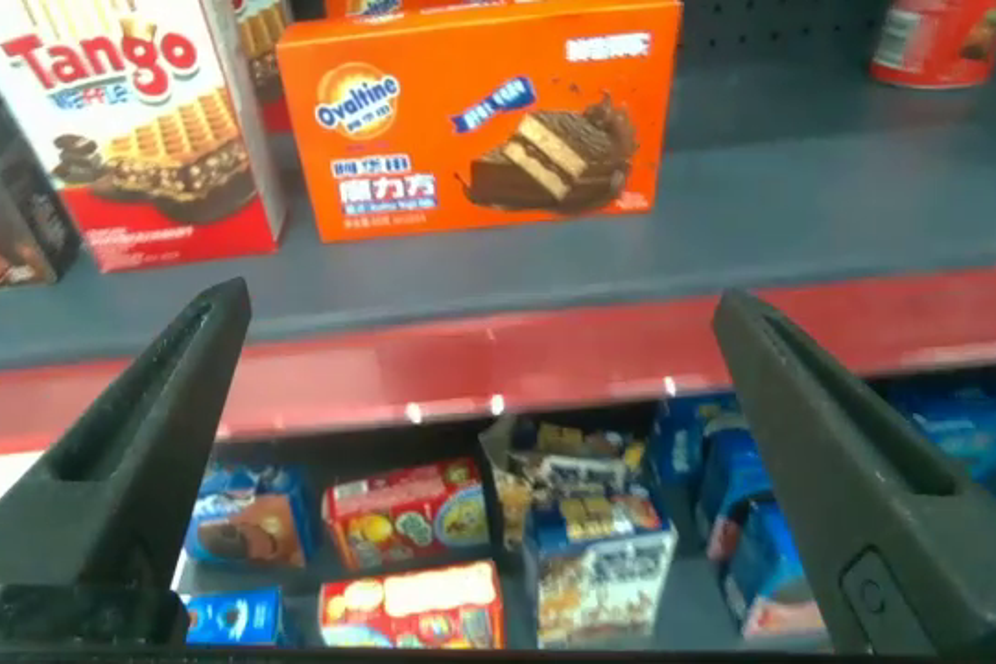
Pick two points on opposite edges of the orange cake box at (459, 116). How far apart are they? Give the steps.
True size ≈ 17.3 cm
Edges: (295, 133), (666, 96)
Apparent size = √((666 − 295)² + (133 − 96)²) = 373 px
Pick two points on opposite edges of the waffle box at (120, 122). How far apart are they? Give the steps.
True size ≈ 10.6 cm
Edges: (33, 145), (253, 89)
Apparent size = √((253 − 33)² + (145 − 89)²) = 227 px
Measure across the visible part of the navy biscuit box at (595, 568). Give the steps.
True size ≈ 11.6 cm
Edges: (528, 582), (671, 554)
Apparent size = √((671 − 528)² + (582 − 554)²) = 146 px
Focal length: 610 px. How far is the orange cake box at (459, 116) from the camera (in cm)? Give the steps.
Distance = focal length × true size / apparent size = 610 × 17.3 / 373 = 28.3 cm
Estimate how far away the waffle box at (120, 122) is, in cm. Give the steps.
Distance = focal length × true size / apparent size = 610 × 10.6 / 227 = 28.5 cm
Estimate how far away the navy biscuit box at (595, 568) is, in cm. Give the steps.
Distance = focal length × true size / apparent size = 610 × 11.6 / 146 = 48.5 cm
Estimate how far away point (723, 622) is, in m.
0.566
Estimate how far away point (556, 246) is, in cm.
30.1
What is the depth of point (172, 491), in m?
0.090
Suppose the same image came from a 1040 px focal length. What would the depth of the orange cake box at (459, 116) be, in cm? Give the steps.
Distance = focal length × true size / apparent size = 1040 × 17.3 / 373 = 48.2 cm
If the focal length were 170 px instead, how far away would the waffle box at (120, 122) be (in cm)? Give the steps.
Distance = focal length × true size / apparent size = 170 × 10.6 / 227 = 7.9 cm
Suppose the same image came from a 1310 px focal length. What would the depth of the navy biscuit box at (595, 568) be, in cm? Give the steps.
Distance = focal length × true size / apparent size = 1310 × 11.6 / 146 = 104.1 cm
